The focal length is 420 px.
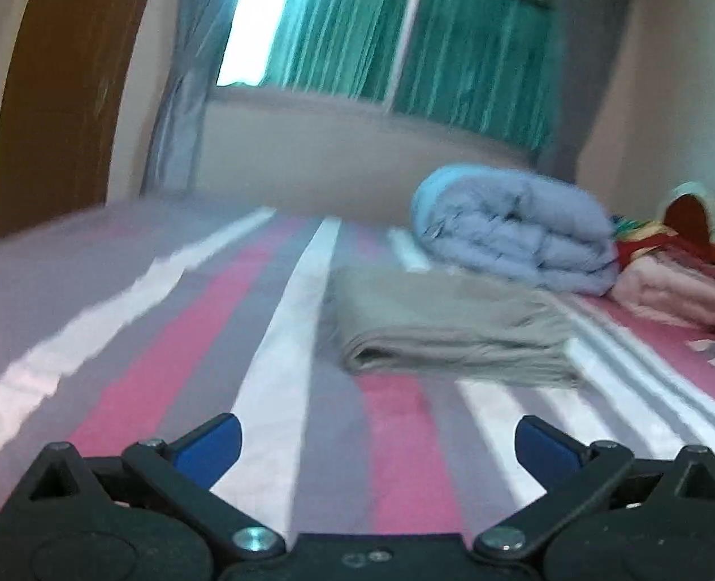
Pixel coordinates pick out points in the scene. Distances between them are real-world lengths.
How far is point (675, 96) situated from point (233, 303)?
1990mm

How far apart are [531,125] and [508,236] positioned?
1.148 meters

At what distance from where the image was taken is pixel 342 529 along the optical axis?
0.664 feet

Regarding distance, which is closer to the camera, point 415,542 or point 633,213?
point 415,542

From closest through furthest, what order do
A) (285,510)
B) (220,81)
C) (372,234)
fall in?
(285,510) → (372,234) → (220,81)

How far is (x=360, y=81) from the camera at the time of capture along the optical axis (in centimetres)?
167.3

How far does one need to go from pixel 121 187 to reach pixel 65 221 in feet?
3.441

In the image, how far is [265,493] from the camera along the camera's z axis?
0.217 metres

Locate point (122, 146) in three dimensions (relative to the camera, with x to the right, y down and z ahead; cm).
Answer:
(-104.1, -64.3, 155.8)

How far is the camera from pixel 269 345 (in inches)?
16.20

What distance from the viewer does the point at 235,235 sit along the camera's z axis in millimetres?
853

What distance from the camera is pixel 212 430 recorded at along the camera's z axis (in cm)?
12.0

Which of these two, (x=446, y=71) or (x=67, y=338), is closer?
(x=67, y=338)

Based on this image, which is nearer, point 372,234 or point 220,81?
point 372,234

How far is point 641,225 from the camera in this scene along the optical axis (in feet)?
3.228

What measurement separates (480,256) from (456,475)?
0.738 metres

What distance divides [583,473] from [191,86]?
69.17 inches

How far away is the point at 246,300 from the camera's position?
1.705 ft

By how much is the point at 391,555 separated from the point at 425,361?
0.358 meters

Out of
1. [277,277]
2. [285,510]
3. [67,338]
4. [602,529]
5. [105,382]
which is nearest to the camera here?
[602,529]

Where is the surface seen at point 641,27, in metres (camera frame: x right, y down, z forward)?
(1.455, -1.430, 1.494)

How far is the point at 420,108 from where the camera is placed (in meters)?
1.715

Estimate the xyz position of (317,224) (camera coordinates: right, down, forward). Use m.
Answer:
(-0.114, -0.187, 1.166)
